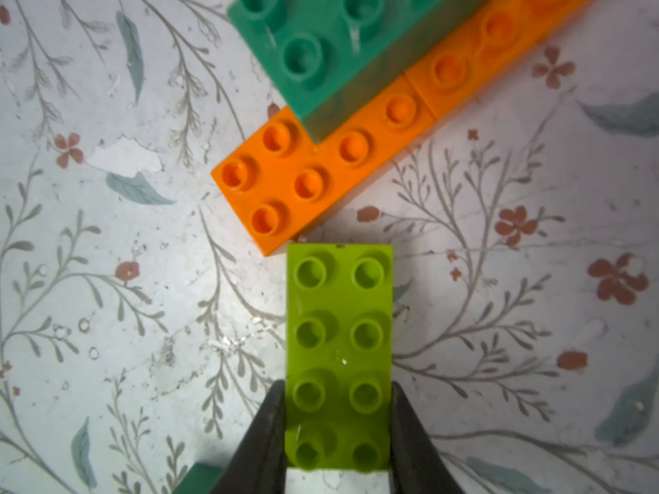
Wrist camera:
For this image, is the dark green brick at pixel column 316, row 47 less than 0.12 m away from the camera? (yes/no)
yes
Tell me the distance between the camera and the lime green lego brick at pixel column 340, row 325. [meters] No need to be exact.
Its depth is about 0.08 m.
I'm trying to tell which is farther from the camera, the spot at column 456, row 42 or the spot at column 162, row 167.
The spot at column 162, row 167 is further.
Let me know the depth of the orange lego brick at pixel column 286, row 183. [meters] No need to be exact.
Its depth is about 0.09 m.
